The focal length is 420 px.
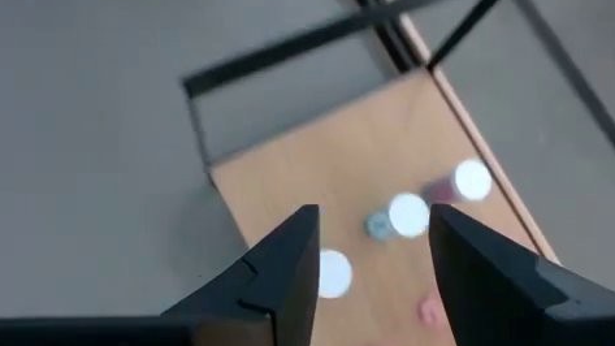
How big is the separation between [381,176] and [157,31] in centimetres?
23.1

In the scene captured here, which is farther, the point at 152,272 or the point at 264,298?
the point at 152,272

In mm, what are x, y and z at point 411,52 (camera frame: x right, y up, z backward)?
(99, 115, -392)

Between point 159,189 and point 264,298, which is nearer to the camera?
point 264,298

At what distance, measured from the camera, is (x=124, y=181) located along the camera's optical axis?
0.341 meters

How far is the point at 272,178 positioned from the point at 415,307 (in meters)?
0.138

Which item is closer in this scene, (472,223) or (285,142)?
(472,223)

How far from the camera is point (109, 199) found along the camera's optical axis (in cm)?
33.6

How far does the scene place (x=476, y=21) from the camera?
282 millimetres

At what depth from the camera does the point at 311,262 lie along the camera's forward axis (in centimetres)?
8.6

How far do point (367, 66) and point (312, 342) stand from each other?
246mm

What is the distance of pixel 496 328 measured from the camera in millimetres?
72

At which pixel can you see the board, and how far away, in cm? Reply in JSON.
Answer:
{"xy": [323, 171], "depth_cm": 31.7}

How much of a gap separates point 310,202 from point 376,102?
0.099m

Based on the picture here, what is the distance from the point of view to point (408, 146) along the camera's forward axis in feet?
1.084

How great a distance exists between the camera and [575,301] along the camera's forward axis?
0.058m

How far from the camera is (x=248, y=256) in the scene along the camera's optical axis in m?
0.078

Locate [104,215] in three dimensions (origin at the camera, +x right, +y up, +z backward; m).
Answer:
(-0.151, -0.031, -0.333)
